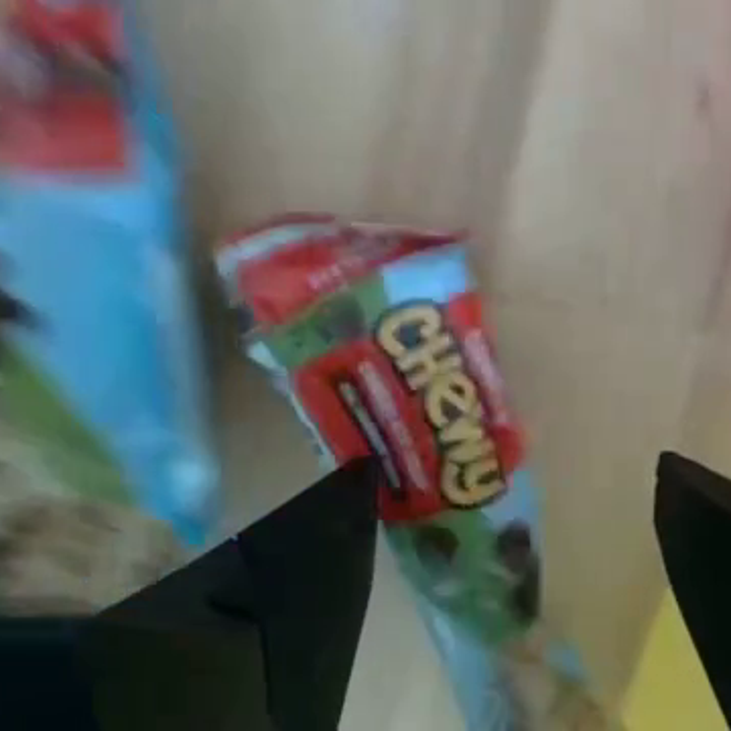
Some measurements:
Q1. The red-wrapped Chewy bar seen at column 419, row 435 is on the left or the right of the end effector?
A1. Left

